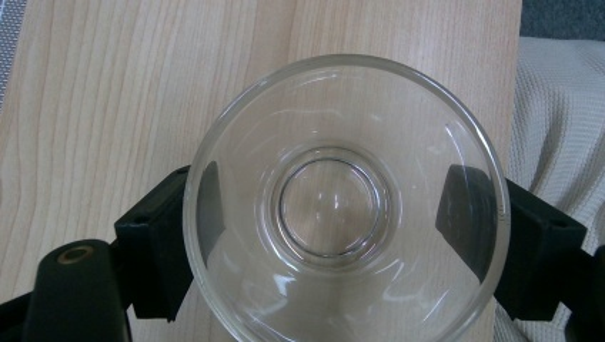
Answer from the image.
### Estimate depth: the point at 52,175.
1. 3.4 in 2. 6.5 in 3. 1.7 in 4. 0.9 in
2

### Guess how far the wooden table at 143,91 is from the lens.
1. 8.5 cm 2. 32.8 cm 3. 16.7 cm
3

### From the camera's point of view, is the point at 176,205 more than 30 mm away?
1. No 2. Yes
2

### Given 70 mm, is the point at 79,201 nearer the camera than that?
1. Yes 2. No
2

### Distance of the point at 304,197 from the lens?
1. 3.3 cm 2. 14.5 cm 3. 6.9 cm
2

